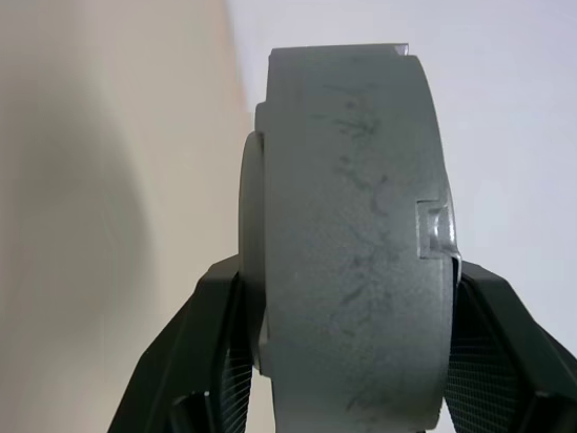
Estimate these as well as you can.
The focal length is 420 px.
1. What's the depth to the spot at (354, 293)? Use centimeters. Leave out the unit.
6.5
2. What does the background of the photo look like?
It is plain and blurry, with a beige area on the left and a pale whitish area on the right.
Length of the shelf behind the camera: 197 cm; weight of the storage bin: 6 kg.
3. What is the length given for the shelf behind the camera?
The shelf's length is given as 197 cm.
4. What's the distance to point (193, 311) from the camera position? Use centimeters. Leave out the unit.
7.2
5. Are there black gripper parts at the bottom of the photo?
Yes, on both sides.
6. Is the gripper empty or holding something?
It is holding a grey object between its two fingers.
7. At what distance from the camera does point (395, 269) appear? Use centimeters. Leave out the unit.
6.5
